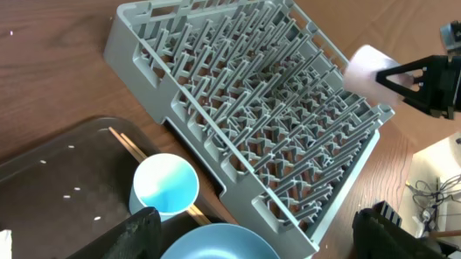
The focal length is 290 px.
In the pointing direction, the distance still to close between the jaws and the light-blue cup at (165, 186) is 24.1 centimetres.
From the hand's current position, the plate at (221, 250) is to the left.
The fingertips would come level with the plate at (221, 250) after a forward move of 20.9 centimetres.
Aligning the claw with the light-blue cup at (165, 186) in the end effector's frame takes 13.0 centimetres left and 17.9 centimetres down.
